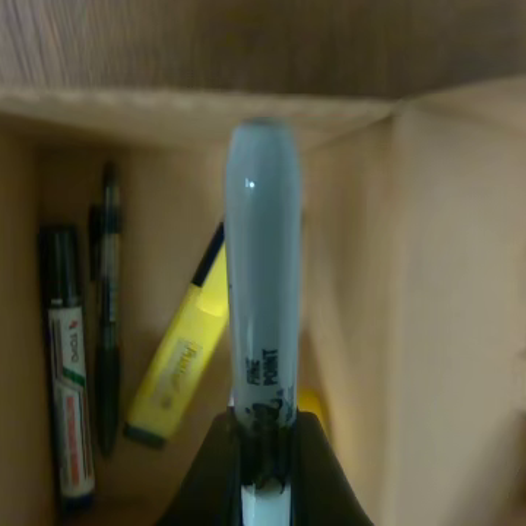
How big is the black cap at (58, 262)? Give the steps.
True span ~ 3.7 cm
Edge pixels: (57, 225), (61, 305)
Apparent span = sqrt((61 - 57)**2 + (305 - 225)**2) = 80 px
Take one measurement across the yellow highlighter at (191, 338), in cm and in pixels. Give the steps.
True span ~ 2.4 cm
Edge pixels: (170, 328), (214, 349)
Apparent span = sqrt((214 - 170)**2 + (349 - 328)**2) = 49 px
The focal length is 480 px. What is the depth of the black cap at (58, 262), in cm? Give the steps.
Depth = focal length * true span / apparent span = 480 * 3.7 / 80 = 22.2 cm
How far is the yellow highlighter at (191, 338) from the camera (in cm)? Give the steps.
Depth = focal length * true span / apparent span = 480 * 2.4 / 49 = 23.5 cm
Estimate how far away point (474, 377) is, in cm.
20.8
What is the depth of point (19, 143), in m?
0.192
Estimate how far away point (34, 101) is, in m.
0.133
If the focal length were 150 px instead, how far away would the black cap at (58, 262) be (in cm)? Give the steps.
Depth = focal length * true span / apparent span = 150 * 3.7 / 80 = 6.9 cm
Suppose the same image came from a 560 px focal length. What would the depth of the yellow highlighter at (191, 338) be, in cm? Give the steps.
Depth = focal length * true span / apparent span = 560 * 2.4 / 49 = 27.4 cm
